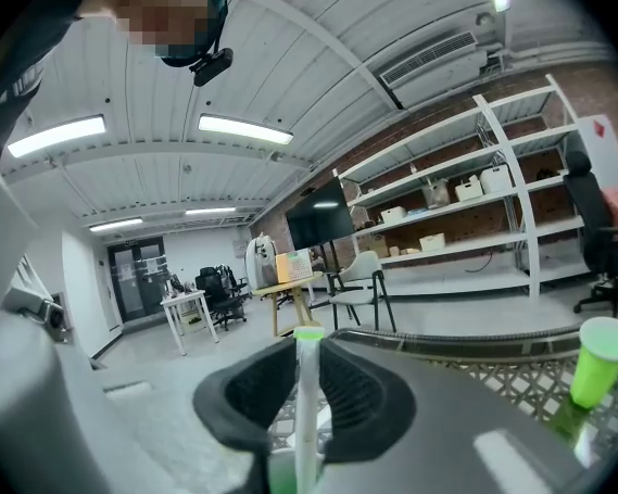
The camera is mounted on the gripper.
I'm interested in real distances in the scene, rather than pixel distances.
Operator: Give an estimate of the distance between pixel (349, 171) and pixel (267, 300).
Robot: 11.8 ft
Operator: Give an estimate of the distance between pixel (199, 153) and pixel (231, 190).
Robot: 6.0 ft
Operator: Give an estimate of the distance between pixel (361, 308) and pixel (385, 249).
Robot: 2.8 ft
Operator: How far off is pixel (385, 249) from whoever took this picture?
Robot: 6.6 ft
